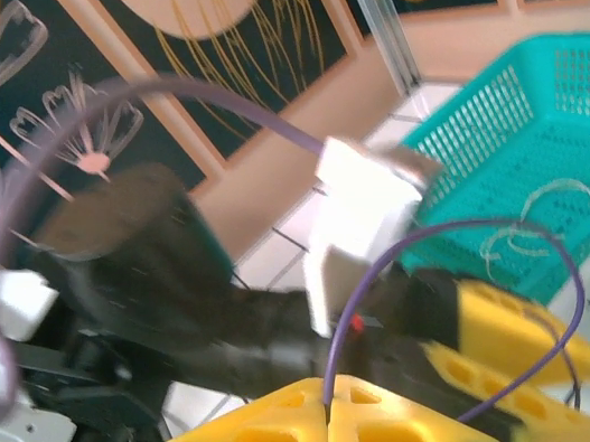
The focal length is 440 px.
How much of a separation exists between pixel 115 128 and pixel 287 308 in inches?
22.36

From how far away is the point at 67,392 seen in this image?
227mm

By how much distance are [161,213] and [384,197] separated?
3.34 inches

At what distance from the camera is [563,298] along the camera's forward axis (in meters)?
0.295

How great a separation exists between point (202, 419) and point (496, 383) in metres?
0.478

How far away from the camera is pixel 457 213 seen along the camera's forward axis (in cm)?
54.5

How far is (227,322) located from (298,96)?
66.5 centimetres

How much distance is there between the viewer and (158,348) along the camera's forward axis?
0.202 m

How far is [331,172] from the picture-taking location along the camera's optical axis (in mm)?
162

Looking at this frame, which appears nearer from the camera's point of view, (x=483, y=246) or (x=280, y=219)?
(x=483, y=246)

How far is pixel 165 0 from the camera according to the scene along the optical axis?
2.171ft

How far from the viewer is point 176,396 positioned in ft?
1.943

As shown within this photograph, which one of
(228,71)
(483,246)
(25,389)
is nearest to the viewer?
(25,389)

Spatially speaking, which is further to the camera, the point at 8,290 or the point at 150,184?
the point at 8,290

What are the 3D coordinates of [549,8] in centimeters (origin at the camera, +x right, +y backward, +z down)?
(34.3, -58.6, -28.8)

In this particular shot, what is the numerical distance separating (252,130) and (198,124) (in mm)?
96

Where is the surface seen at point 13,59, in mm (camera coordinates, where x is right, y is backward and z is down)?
(-360, -591, -206)

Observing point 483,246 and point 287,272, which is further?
point 287,272

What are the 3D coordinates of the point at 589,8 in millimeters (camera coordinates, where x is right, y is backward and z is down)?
(373, -546, -269)

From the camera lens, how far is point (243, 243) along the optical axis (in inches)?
30.66

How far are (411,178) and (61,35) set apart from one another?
0.623 m

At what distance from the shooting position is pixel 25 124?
615mm

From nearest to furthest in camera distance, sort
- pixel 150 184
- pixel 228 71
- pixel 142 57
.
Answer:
pixel 150 184 → pixel 142 57 → pixel 228 71
